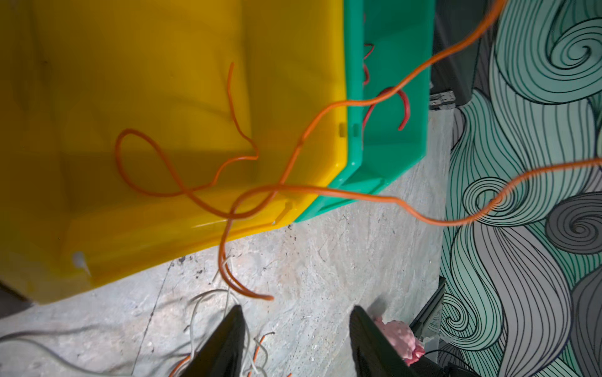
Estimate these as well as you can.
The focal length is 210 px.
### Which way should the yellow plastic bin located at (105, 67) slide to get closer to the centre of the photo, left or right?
right

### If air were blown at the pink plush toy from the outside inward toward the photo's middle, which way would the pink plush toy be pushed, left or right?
left

